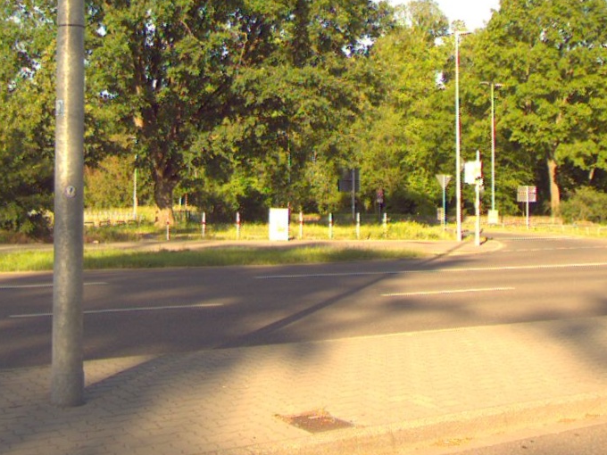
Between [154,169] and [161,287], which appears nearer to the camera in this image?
[161,287]

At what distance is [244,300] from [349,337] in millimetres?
3764

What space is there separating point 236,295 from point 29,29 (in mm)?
30836

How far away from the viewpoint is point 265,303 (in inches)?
450

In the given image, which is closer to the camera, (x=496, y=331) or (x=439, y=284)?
(x=496, y=331)

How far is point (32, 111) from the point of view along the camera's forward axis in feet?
85.4

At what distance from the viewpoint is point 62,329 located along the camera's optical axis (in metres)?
8.51

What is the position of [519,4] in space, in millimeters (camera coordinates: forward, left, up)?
(82623, -18979, 19343)

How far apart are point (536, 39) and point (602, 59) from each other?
5.52 meters

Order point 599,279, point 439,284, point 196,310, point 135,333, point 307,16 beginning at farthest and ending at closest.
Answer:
point 307,16, point 599,279, point 439,284, point 196,310, point 135,333

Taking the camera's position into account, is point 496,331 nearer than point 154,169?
Yes

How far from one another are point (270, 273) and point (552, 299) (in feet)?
15.8

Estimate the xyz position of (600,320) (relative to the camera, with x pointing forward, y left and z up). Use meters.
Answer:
(9.74, -2.99, -0.91)

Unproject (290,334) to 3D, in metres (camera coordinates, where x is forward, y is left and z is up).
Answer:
(8.78, 0.16, -1.00)

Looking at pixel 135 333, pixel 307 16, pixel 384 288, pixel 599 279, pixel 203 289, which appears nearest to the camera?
pixel 135 333

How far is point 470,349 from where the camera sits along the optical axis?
781cm

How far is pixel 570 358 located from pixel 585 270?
36.2 feet

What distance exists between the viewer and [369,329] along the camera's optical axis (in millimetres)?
8554

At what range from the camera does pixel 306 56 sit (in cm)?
4289

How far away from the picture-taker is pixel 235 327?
363 inches

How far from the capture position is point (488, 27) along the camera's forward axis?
267 ft

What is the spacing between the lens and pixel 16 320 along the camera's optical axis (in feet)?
29.5

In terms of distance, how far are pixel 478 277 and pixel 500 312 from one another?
4.94 meters
